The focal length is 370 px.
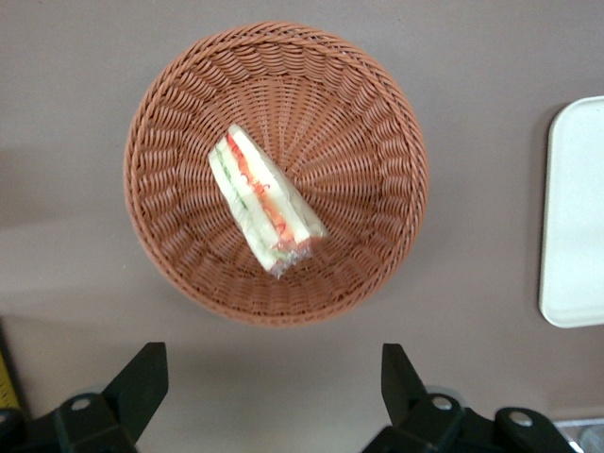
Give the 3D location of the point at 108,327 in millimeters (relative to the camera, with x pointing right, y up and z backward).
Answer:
(-244, -120, -452)

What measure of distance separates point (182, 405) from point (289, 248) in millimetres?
328

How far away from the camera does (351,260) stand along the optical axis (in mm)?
406

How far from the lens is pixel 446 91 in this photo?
0.378m

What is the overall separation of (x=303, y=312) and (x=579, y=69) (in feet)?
1.249

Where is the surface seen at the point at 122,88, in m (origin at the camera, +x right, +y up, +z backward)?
(-0.189, 0.148, -0.376)

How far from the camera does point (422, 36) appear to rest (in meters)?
0.364

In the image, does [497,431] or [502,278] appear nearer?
[497,431]

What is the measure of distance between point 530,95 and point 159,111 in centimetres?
37.4

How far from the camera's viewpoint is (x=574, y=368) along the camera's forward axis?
18.52 inches

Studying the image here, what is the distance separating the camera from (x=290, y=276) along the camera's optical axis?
42.1 centimetres

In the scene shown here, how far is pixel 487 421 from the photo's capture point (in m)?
0.103

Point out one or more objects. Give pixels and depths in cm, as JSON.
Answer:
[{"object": "woven bowl", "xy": [368, 142], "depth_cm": 37.9}, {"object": "tray", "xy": [576, 209], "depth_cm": 41.2}]

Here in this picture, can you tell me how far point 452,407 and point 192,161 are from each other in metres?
0.348

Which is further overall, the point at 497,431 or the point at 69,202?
the point at 69,202

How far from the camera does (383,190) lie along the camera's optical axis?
388 millimetres

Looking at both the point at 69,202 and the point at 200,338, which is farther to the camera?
the point at 200,338

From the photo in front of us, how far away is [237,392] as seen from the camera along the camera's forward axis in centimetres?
47.8
